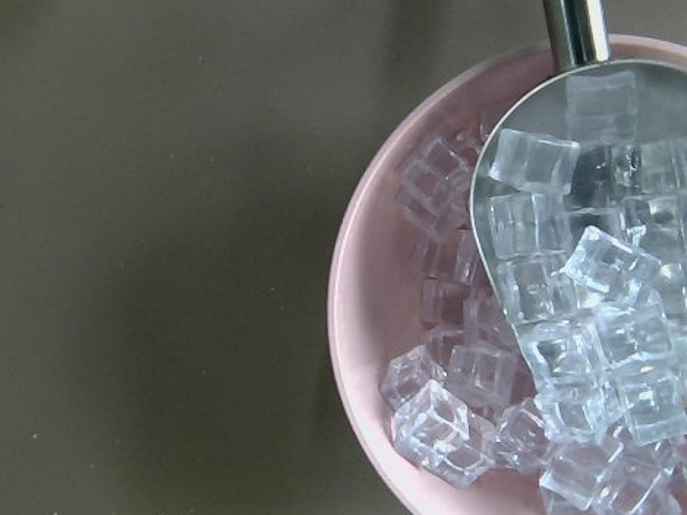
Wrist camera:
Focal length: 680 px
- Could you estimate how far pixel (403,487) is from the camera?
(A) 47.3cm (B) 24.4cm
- B
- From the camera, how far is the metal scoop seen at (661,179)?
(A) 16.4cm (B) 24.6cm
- B
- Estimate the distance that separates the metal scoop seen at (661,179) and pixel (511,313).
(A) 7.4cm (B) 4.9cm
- A
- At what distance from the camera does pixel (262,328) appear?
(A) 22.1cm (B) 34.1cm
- B
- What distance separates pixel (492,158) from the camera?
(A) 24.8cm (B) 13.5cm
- A
